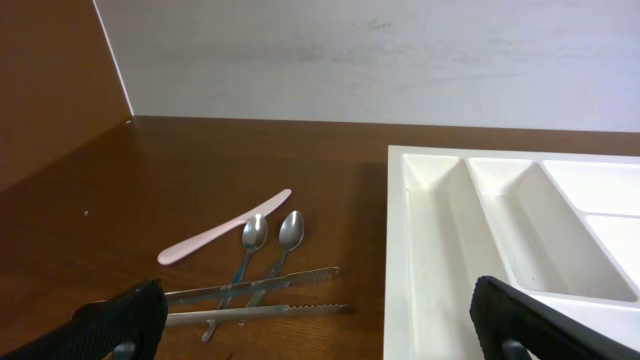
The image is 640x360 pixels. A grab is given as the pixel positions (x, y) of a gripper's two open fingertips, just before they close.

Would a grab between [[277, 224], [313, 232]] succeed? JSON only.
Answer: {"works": true}

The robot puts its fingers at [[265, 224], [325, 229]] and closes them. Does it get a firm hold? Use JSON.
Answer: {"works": true}

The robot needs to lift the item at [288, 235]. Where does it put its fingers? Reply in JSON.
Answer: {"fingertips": [[265, 234], [318, 227]]}

